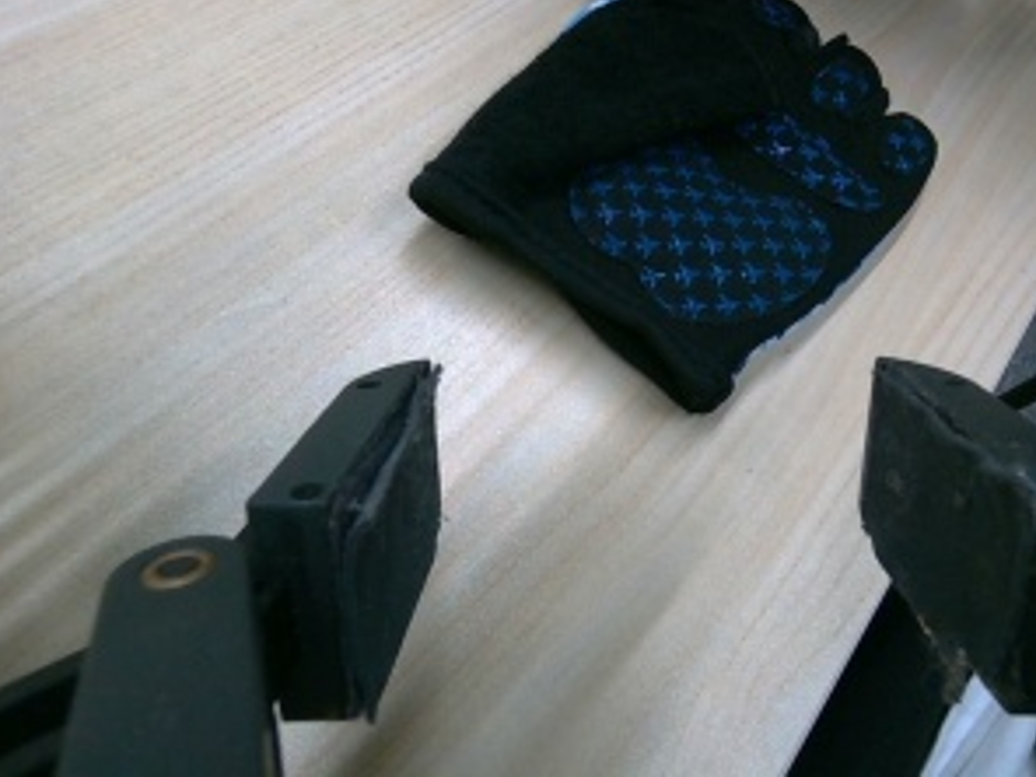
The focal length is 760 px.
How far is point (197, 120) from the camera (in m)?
0.146
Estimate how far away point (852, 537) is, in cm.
13.8
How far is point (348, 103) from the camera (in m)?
0.157
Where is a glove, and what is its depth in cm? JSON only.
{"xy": [691, 166], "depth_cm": 16.1}
